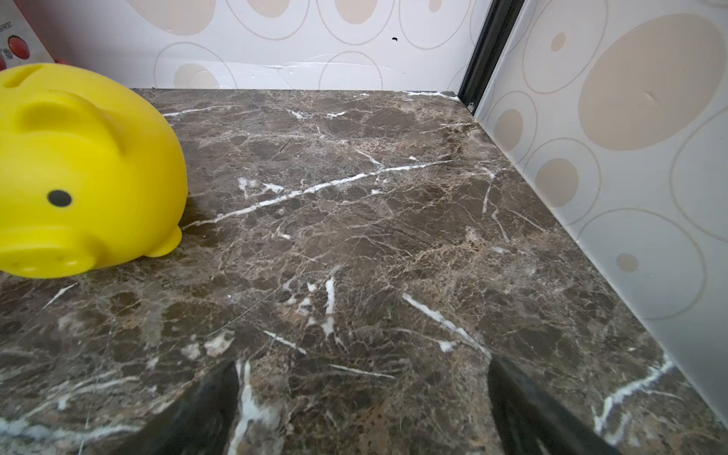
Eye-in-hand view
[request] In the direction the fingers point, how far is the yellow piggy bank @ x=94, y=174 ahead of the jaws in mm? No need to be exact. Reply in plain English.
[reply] I'd say 57 mm.
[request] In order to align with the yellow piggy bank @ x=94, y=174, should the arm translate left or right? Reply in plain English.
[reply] Left, as far as I can tell.
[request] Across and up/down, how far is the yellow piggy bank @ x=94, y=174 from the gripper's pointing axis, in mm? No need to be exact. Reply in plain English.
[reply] Move the gripper 131 mm left and 54 mm up.
